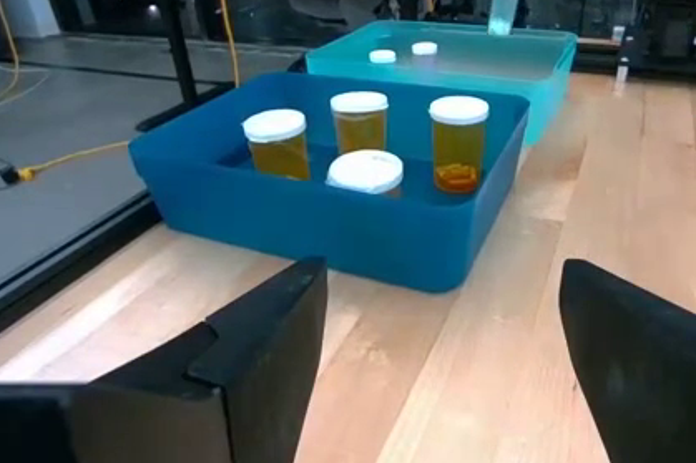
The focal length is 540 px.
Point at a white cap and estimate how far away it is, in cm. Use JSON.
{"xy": [278, 123], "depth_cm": 39.5}
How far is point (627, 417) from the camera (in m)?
0.080
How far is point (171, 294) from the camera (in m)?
0.337
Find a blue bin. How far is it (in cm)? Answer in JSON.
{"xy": [402, 239], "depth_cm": 31.0}
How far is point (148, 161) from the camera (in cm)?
36.6
